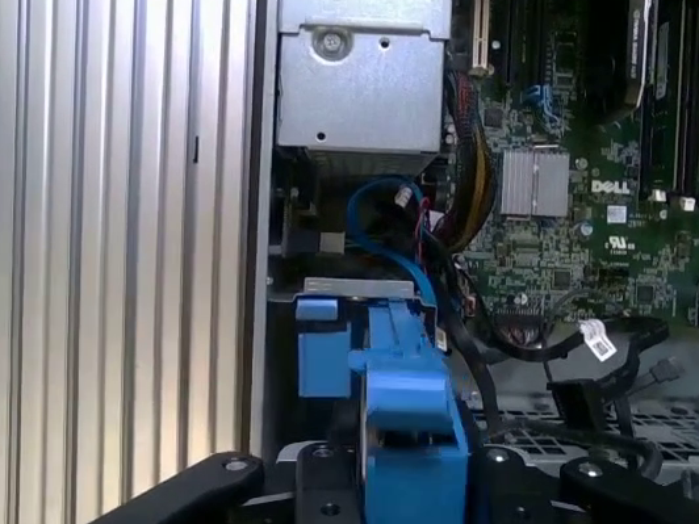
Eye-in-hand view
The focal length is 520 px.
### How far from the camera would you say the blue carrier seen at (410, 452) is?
0.104 m

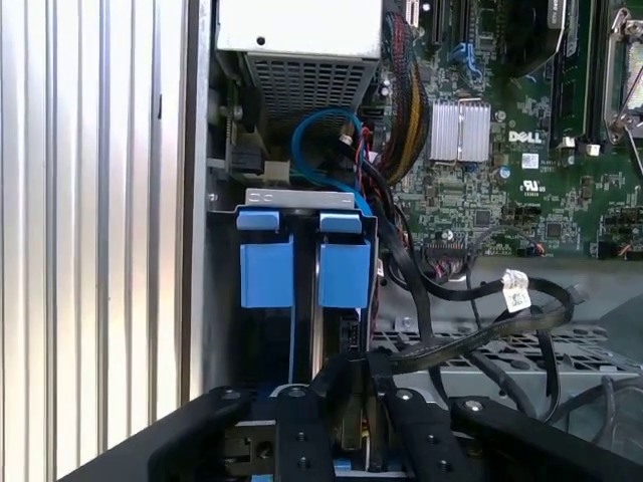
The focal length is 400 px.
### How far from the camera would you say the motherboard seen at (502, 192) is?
0.303 m

